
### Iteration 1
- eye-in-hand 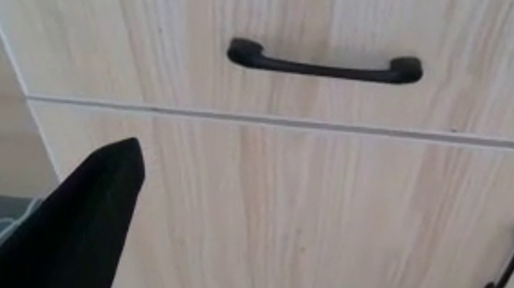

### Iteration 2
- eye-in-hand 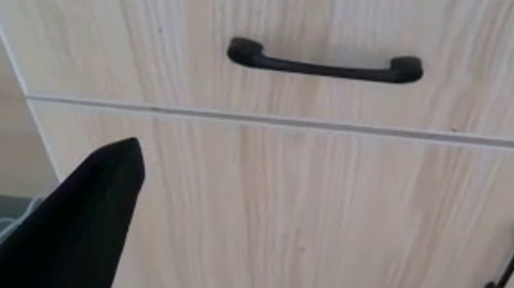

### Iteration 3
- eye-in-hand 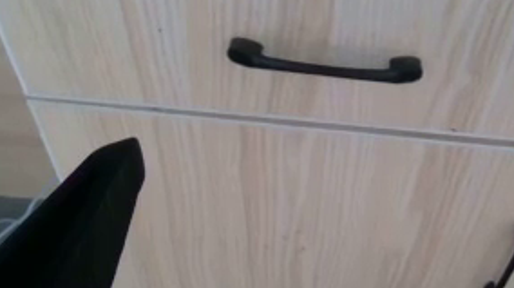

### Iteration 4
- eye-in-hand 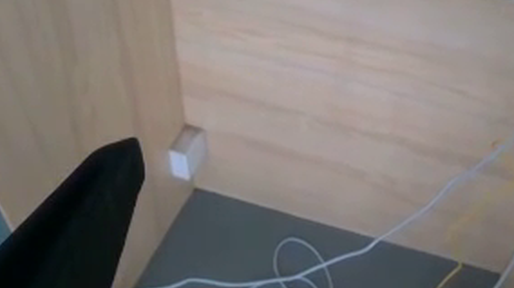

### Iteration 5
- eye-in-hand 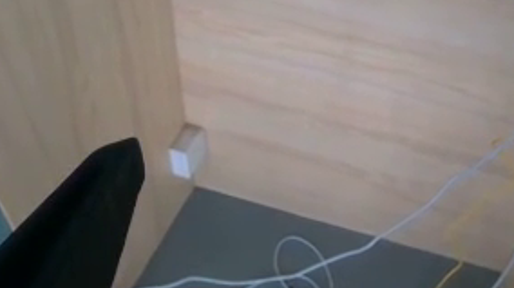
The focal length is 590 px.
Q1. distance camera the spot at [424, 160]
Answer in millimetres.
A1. 1060 mm

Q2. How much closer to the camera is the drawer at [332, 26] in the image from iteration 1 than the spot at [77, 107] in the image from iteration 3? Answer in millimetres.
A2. 84 mm

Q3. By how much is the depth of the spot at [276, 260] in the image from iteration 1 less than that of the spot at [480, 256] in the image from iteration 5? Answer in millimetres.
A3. 620 mm

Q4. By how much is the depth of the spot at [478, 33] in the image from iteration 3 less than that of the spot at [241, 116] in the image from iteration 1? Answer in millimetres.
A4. 83 mm

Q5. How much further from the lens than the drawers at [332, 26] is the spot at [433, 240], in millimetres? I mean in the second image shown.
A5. 138 mm

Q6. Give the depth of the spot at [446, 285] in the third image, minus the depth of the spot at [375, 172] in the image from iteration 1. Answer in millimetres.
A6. 103 mm

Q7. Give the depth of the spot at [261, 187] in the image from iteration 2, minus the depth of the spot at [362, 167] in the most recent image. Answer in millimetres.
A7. -651 mm

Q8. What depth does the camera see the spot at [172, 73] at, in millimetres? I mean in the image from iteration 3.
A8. 407 mm

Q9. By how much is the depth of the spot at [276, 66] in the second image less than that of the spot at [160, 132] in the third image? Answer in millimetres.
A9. 73 mm

